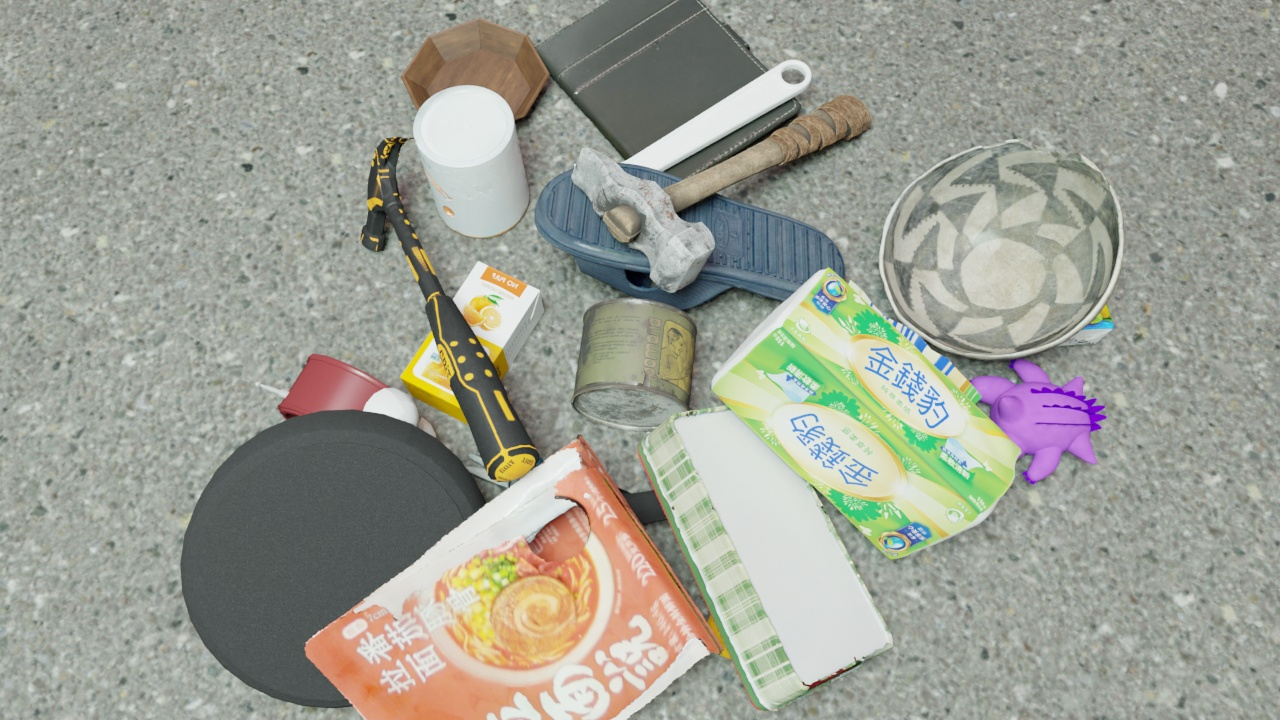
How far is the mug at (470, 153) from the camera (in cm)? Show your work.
Edge pixels: (449, 87), (498, 235)
True size ≈ 13.0 cm
Apparent size = √((498 − 449)² + (235 − 87)²) = 156 px
Focal length ≈ 920 px
Depth = focal length × true size / apparent size = 920 × 13.0 / 156 = 76.7 cm
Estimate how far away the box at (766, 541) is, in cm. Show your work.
Edge pixels: (683, 412), (826, 681)
True size ≈ 21.5 cm
Apparent size = √((826 − 683)² + (681 − 412)²) = 305 px
Depth = focal length × true size / apparent size = 920 × 21.5 / 305 = 64.9 cm
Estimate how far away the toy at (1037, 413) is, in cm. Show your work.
Edge pixels: (1027, 359), (1085, 461)
True size ≈ 9.0 cm
Apparent size = √((1085 − 1027)² + (461 − 359)²) = 117 px
Depth = focal length × true size / apparent size = 920 × 9.0 / 117 = 70.8 cm
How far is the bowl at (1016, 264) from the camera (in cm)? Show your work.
Edge pixels: (879, 251), (1123, 251)
True size ≈ 19.6 cm
Apparent size = 1123 − 879 = 244 px
Depth = focal length × true size / apparent size = 920 × 19.6 / 244 = 73.9 cm
